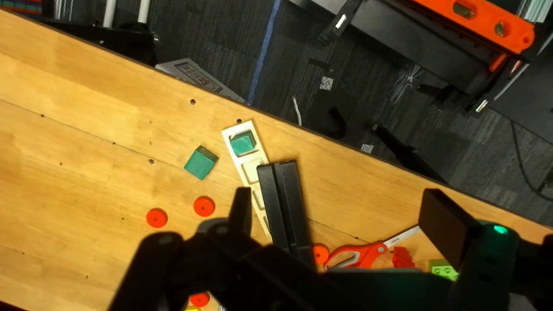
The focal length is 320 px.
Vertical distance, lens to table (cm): 50
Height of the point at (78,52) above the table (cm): 0
